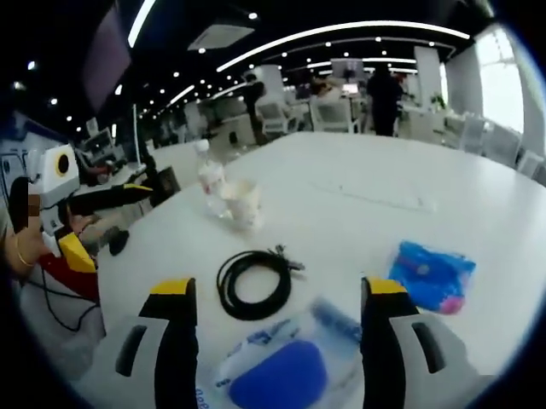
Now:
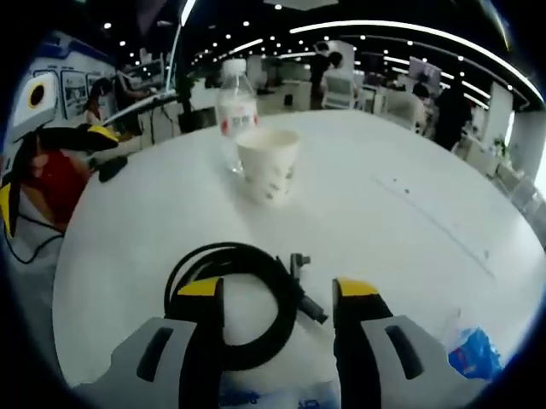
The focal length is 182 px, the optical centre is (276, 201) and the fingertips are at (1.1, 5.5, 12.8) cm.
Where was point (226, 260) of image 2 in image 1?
[241, 263]
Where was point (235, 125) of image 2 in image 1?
[214, 186]
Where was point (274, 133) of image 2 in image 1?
[240, 184]
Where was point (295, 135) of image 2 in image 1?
[254, 181]
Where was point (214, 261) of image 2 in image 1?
[233, 269]
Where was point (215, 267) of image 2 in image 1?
[235, 272]
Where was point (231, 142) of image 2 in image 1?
[215, 198]
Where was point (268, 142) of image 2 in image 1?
[240, 192]
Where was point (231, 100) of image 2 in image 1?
[208, 170]
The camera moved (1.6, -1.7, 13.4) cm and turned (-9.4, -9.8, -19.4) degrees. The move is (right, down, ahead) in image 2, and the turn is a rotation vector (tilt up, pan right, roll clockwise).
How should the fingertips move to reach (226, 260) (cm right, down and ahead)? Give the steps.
Match in image 1: (241, 263)
Lens distortion: small
With the camera's turn undone = (241, 263) rotated by (9.4, 9.8, 19.4) degrees = (260, 222)
Disparity in y = 222 - 260 = -38 px
Pixels from centre = 222 - 201 = 21 px
Depth = (focal length * move down - pixels from centre * move ahead) / disparity = (182 * (-1.7) - 21 * 13.4) / (-38) = (-309.4 - 281.4) / (-38) = -590.8 / (-38) = 15.5 cm
Right of the camera: about -4.6 cm
Down from the camera: about 5.4 cm
Offset = (right, down, depth) - fingertips = (-4.6, 5.4, 15.5) - (1.1, 5.5, 12.8) = (-5.7, -0.1, 2.7) cm
Would the fingertips close on that exact spot? no
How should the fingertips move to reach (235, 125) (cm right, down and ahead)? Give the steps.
Match in image 1: (214, 186)
Lens distortion: small
With the camera's turn undone = (214, 186) rotated by (9.4, 9.8, 19.4) degrees = (258, 142)
Disparity in x = 258 - 235 = 23 px
Pixels from centre = 258 - 276 = -18 px
Depth = (focal length * move right - pixels from centre * move ahead) / disparity = (182 * 1.6 - (-18) * 13.4) / 23 = (291.2 - (-241.2)) / 23 = 532.4 / 23 = 23.1 cm
Right of the camera: about -5.6 cm
Down from the camera: about -10.5 cm
Offset = (right, down, depth) - fingertips = (-5.6, -10.5, 23.1) - (1.1, 5.5, 12.8) = (-6.7, -16.0, 10.3) cm
Would the fingertips close on that exact spot? no
